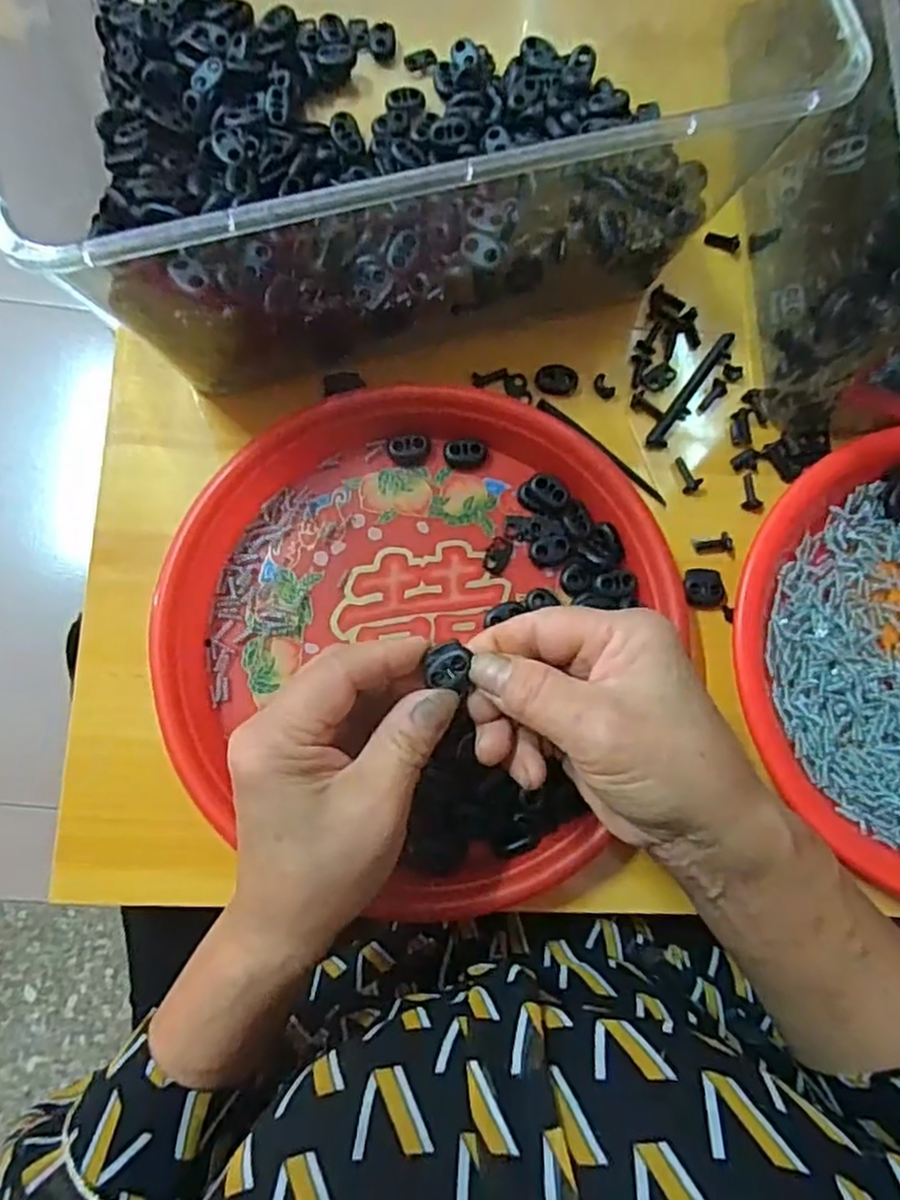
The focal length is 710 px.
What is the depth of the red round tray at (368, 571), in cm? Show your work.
Opposite edges: (147, 652), (701, 652)
Physical span ~ 25.8 cm
Apparent span = 701 - 147 = 554 px
Distance = focal length * physical span / apparent span = 710 * 25.8 / 554 = 33.1 cm
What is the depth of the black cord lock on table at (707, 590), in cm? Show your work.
Opposite edges: (684, 590), (725, 590)
Physical span ~ 2.1 cm
Apparent span = 725 - 684 = 41 px
Distance = focal length * physical span / apparent span = 710 * 2.1 / 41 = 36.4 cm
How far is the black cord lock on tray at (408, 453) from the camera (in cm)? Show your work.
Opposite edges: (386, 450), (431, 450)
Physical span ~ 2.3 cm
Apparent span = 431 - 386 = 45 px
Distance = focal length * physical span / apparent span = 710 * 2.3 / 45 = 36.3 cm
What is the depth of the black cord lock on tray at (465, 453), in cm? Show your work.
Opposite edges: (443, 454), (488, 454)
Physical span ~ 2.3 cm
Apparent span = 488 - 443 = 45 px
Distance = focal length * physical span / apparent span = 710 * 2.3 / 45 = 36.3 cm
